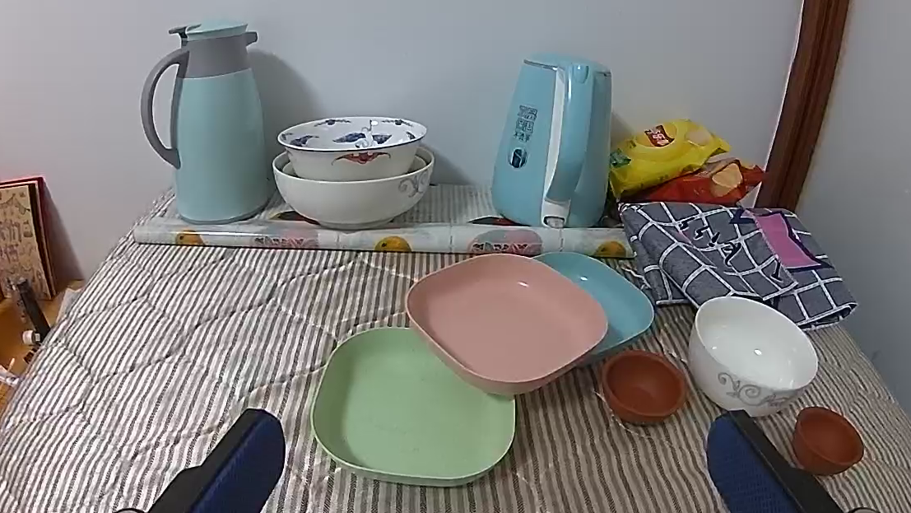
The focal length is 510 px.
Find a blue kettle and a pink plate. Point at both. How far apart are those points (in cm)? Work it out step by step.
Blue kettle: at (553, 156), depth ~ 55.5 cm
Pink plate: at (507, 323), depth ~ 42.0 cm
Gap in the image plane ~ 18.0 cm
Depth gap = 55.5 - 42.0 = 13.5 cm
Straight-line distance = sqrt(gap in the image plane**2 + depth gap**2) = sqrt(18.0**2 + 13.5**2) = 22.5 cm
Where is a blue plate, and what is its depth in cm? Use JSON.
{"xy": [626, 308], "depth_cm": 48.4}
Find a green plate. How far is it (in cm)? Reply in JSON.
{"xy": [392, 412], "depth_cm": 36.8}
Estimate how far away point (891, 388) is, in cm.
53.9
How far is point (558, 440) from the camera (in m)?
0.36
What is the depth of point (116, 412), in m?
0.32
